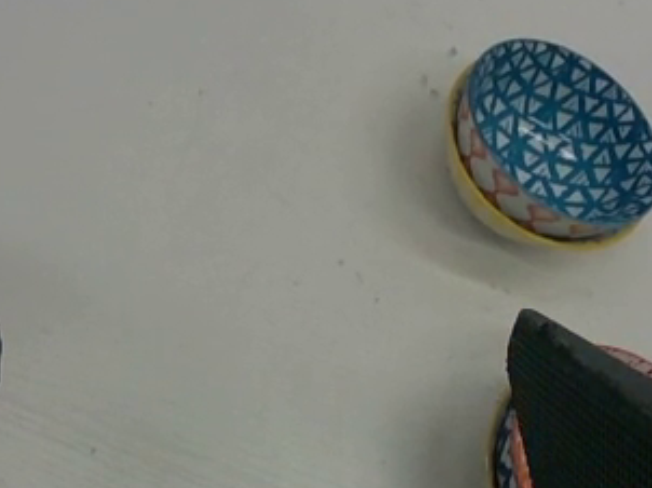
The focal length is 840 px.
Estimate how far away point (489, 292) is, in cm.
46.2
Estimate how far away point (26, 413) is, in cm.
38.0
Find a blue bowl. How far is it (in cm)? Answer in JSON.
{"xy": [562, 128], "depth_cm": 48.5}
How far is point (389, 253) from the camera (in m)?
0.458
